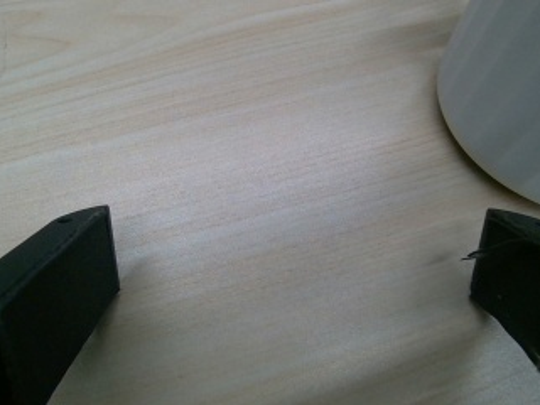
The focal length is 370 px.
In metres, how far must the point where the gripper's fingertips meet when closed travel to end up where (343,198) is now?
0.018

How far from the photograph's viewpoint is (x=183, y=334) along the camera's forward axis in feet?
0.313

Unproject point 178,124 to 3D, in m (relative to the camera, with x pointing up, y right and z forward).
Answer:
(0.027, -0.031, 0.124)

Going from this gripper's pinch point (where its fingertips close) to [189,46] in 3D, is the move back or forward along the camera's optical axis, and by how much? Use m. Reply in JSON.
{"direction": "forward", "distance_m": 0.026}

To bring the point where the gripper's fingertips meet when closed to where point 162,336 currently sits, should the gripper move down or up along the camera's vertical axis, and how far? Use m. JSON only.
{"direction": "down", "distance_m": 0.028}

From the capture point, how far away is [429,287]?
10.3cm

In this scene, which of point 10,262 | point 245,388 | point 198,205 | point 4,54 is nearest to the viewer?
point 10,262

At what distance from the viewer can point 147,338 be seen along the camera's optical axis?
3.74 inches

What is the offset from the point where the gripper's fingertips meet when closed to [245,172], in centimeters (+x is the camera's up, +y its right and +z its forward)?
(1.7, -1.5, 0.3)

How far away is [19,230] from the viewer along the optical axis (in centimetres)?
10.6

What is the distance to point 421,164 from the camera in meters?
0.120

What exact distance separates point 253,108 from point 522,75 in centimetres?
7.7

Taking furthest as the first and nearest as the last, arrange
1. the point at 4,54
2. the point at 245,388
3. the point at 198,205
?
the point at 4,54 → the point at 198,205 → the point at 245,388

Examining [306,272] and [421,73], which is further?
[421,73]

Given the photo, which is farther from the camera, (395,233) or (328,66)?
(328,66)

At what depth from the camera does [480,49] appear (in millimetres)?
102

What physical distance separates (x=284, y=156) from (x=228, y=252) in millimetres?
37

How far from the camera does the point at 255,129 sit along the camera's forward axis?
12.4 centimetres

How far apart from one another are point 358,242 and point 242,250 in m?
0.034

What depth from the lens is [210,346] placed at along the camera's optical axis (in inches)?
3.72

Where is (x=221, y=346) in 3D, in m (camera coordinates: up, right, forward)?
(-0.037, -0.013, 0.095)

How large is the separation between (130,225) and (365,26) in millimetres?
118

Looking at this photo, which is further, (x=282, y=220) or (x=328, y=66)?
(x=328, y=66)

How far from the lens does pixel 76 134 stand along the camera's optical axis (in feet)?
0.398

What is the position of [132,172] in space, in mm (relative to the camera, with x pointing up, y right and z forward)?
(9, -44, 116)

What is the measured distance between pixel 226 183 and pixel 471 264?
0.076m

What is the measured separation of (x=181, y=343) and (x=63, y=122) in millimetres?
85
